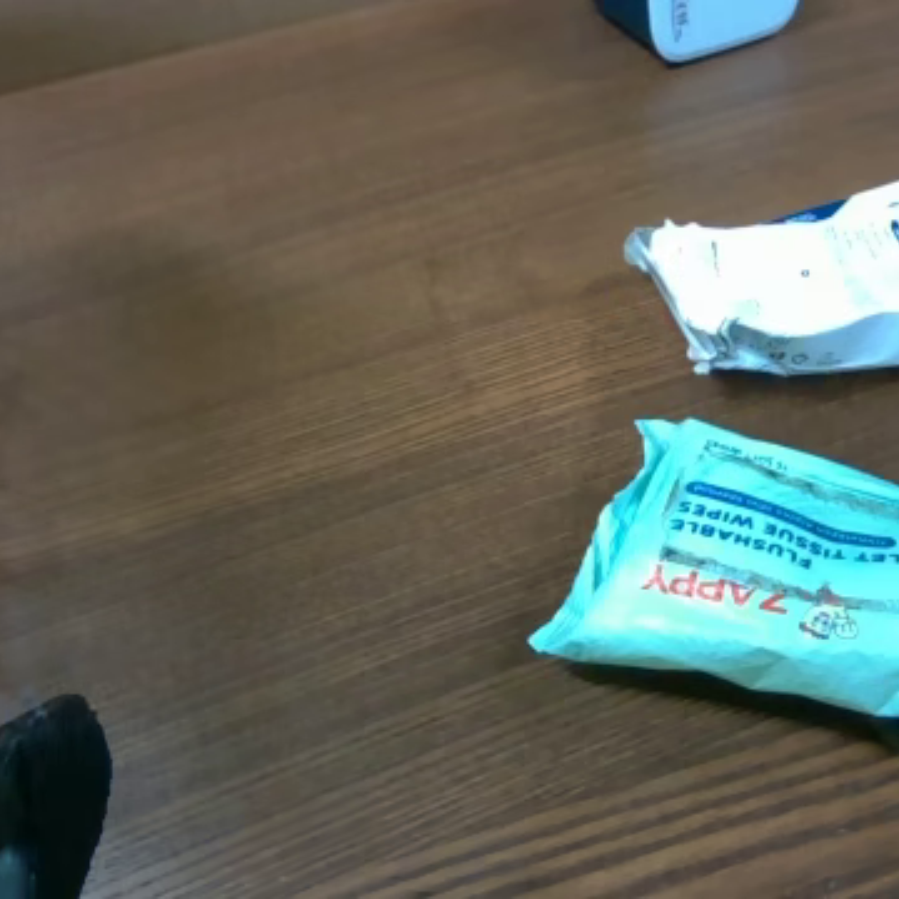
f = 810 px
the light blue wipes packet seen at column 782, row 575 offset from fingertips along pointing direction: 3.1 inches
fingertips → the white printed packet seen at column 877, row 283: 8.7 inches
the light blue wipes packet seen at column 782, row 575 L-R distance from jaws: Right 2.3 inches
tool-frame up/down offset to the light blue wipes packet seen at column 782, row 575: Down 1.3 inches
